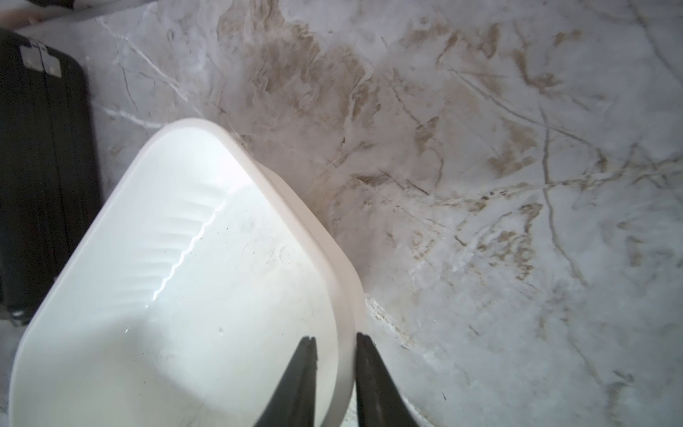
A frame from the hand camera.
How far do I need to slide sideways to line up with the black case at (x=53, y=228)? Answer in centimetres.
left 22.9

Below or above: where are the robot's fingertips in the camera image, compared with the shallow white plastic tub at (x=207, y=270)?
below

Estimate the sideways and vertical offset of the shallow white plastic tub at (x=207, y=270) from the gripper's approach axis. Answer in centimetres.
left 9.8 / down 2.9

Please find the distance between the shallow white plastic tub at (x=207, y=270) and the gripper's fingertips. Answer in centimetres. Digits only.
12.9

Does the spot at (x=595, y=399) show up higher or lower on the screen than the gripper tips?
lower

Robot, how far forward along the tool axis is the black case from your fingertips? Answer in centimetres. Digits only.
10.2

